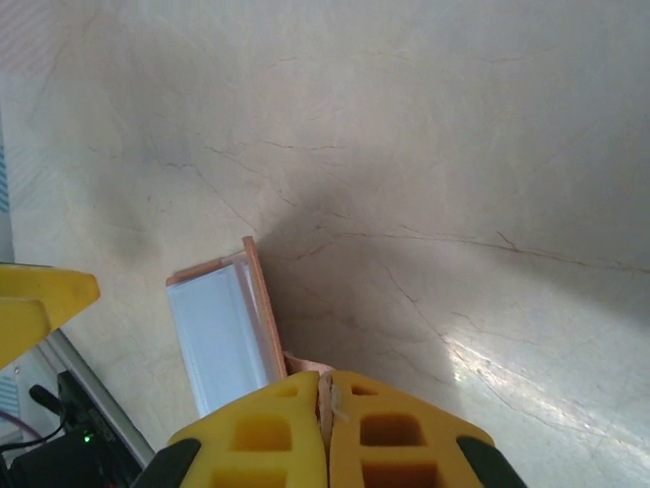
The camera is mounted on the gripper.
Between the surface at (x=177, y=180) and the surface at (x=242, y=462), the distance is 196 millimeters.
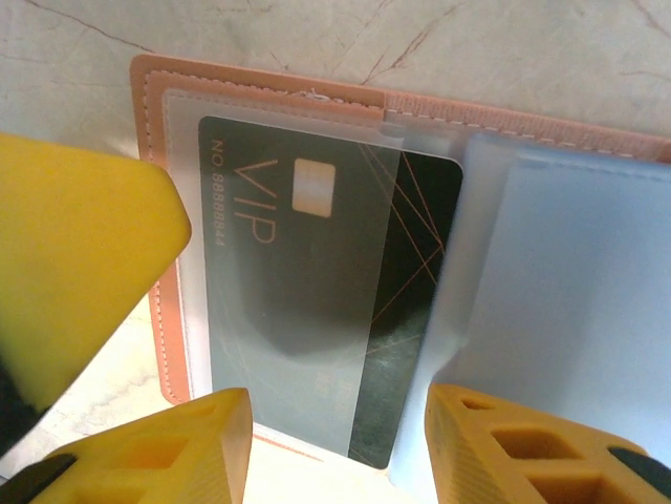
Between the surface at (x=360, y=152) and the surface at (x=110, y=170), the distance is 45 millimeters.
